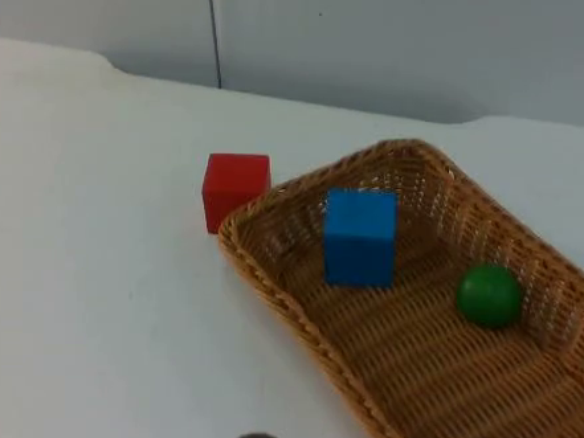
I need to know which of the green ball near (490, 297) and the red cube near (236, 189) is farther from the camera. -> red cube
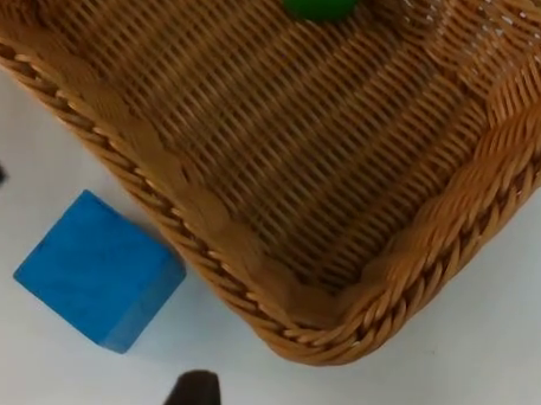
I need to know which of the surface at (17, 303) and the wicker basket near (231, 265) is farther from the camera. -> surface at (17, 303)
